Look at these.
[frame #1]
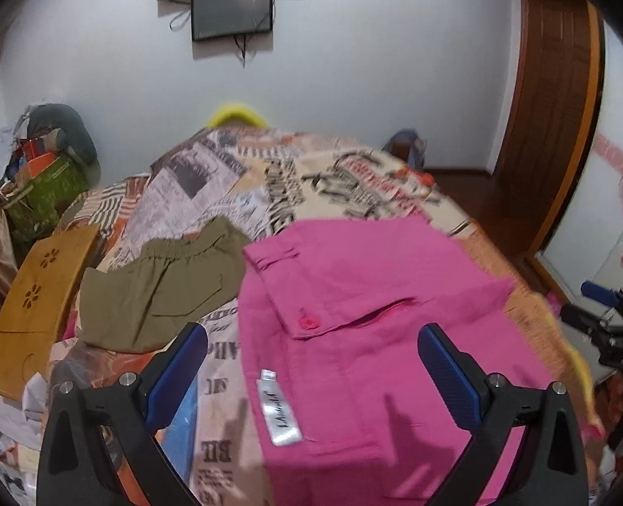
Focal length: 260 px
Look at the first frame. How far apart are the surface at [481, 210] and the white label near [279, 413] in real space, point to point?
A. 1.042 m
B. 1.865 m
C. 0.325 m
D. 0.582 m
B
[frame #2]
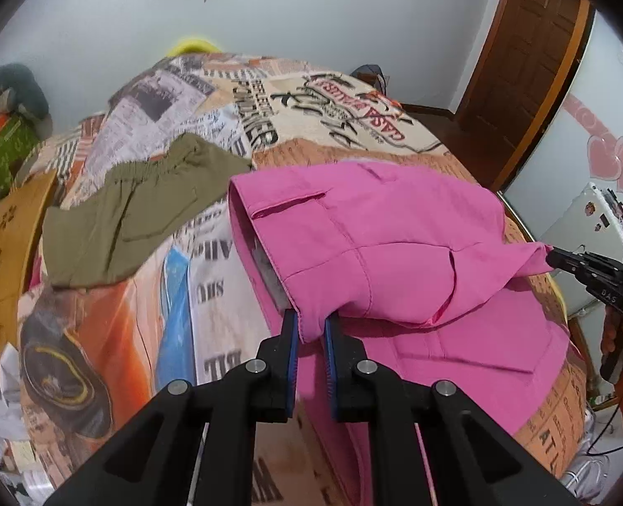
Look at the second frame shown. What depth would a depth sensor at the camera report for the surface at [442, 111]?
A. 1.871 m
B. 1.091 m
A
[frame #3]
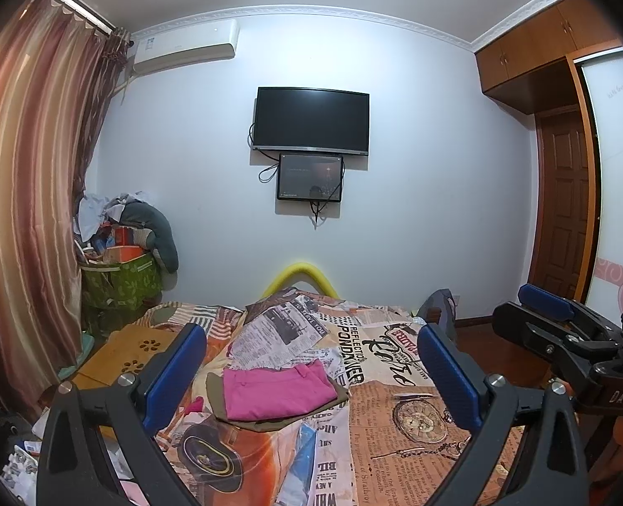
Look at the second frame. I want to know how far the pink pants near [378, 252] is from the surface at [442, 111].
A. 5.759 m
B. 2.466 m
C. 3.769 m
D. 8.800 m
B
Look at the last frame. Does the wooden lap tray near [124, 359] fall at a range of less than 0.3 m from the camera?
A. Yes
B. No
B
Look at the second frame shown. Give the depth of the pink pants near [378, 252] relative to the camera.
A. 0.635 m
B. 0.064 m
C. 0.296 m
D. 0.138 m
D
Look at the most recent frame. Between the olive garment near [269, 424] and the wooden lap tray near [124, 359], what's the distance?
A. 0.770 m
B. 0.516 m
B
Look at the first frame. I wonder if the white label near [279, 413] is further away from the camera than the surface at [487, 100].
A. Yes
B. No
B
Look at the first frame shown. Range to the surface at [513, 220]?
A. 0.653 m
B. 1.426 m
B
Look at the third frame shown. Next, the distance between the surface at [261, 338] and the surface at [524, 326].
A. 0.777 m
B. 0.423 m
A
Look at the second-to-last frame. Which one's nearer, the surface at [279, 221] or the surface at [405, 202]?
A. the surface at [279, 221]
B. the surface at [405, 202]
A
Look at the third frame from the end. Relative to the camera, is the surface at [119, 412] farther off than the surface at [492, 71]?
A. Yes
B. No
B
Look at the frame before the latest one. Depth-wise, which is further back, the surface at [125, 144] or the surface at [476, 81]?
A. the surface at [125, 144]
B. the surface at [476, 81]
B
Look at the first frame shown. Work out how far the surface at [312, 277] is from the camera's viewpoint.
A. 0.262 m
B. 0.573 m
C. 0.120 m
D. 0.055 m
A
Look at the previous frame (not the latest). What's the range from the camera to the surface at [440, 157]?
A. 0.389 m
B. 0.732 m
A
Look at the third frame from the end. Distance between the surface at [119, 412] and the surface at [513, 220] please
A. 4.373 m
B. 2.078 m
B
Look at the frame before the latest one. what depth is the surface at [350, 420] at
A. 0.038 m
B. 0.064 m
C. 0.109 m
B
